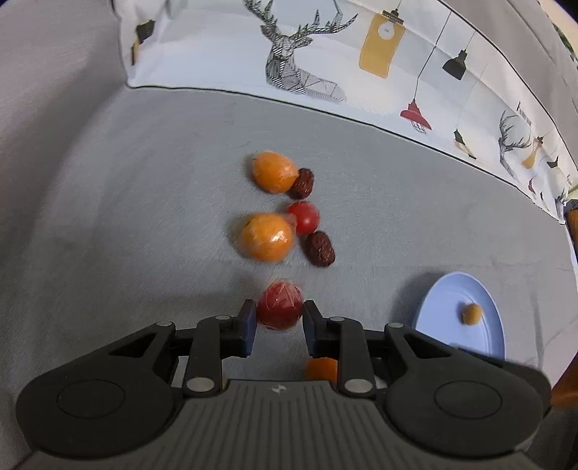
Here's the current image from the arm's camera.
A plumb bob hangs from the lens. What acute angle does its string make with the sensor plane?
60 deg
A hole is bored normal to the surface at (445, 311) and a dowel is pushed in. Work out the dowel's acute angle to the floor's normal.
5 deg
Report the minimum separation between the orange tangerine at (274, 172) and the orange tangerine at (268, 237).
1.5 inches
